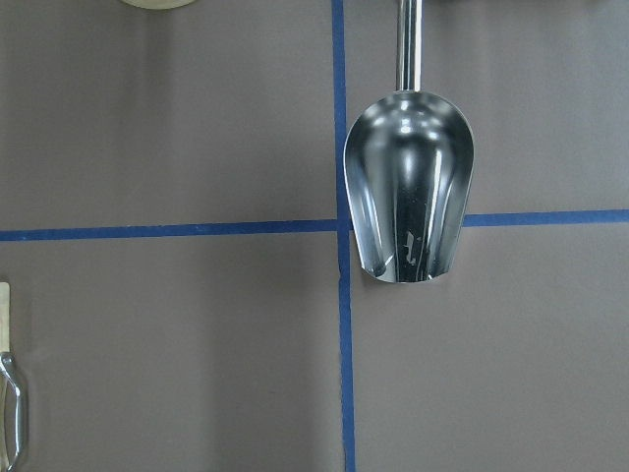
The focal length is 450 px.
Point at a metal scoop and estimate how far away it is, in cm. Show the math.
Position in the image: (409, 147)
Endpoints: (346, 141), (472, 141)
Apparent span = 472 - 346 = 126 px
Physical span ~ 9.3 cm
Distance = focal length * physical span / apparent span = 450 * 9.3 / 126 = 33.2 cm
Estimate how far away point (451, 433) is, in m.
0.36
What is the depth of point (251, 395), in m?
0.38
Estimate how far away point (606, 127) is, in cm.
36.6
